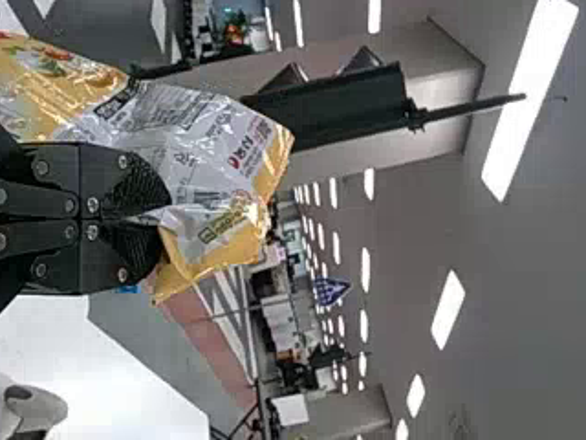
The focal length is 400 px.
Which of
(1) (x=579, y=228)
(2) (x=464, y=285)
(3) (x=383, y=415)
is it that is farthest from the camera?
(3) (x=383, y=415)

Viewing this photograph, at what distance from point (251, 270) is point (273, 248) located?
898 millimetres

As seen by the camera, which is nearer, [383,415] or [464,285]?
[464,285]

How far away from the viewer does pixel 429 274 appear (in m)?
4.290

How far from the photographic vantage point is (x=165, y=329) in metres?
3.681

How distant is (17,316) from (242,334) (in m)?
7.622

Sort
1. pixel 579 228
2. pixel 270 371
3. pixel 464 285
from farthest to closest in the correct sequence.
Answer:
pixel 270 371 → pixel 464 285 → pixel 579 228

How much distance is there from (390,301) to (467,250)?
2.951 m

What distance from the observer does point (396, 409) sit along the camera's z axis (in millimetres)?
7561

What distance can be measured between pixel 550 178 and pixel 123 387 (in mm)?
2260

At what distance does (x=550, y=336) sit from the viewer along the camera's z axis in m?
2.476

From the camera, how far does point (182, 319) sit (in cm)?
428.5

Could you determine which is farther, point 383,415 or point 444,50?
point 383,415

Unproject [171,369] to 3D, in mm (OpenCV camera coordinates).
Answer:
(-1087, 1337, 3549)

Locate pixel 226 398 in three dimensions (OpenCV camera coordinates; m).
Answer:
(-0.914, 2.451, 5.438)

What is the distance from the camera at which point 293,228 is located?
14.315 meters

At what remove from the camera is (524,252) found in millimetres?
2538

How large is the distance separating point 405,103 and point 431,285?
3.029 meters

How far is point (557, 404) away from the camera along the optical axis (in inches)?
100.68

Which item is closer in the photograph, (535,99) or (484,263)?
(535,99)

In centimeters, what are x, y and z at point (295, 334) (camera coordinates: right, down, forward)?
(8.2, 328.9, 1141.1)

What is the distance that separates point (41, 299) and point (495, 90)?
260.6 cm

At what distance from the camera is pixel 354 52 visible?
9.288 feet
